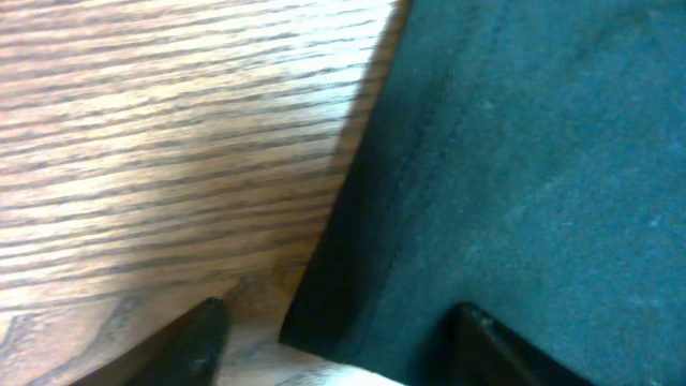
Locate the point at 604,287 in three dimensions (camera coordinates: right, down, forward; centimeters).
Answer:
(7.3, 2.6, 9.6)

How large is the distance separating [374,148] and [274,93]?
3.1cm

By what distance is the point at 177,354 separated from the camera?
6.8 cm

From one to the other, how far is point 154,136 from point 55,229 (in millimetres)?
39

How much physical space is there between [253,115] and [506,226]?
0.076m

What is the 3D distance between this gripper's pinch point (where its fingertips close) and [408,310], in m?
0.019

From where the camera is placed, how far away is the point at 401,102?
0.313 ft

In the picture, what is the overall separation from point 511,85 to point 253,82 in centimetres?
7.1

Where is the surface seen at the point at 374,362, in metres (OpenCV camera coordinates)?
(0.009, 0.047, 0.097)

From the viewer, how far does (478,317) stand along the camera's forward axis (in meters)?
0.083

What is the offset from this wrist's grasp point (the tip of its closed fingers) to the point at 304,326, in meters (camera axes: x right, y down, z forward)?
(-0.010, 0.004, 0.003)

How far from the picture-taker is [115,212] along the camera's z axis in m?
0.097

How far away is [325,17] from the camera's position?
0.312ft

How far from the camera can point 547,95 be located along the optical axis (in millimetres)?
95

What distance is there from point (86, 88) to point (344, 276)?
0.088 m

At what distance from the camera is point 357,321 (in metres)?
0.096

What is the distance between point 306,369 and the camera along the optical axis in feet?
0.328

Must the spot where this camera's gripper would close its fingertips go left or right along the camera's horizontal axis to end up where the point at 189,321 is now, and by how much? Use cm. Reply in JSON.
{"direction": "left", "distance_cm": 3.4}

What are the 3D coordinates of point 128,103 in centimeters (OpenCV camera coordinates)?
(-6.0, -2.5, 9.6)

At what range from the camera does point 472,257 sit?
9.5cm

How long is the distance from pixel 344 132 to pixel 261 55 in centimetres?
3.1
